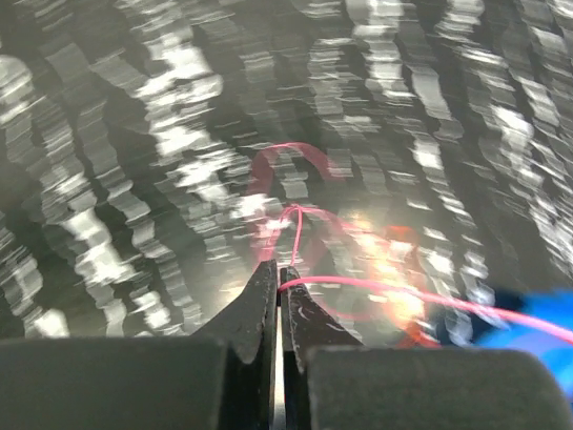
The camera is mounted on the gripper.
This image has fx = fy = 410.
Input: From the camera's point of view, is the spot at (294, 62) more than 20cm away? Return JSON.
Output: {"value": true}
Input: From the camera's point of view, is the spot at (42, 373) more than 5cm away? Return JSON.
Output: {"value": false}
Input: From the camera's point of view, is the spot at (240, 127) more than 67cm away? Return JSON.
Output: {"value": false}
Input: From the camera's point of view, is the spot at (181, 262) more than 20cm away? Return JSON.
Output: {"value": true}
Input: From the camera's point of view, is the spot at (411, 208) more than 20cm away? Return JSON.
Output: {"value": true}
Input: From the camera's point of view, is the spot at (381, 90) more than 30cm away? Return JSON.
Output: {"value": true}
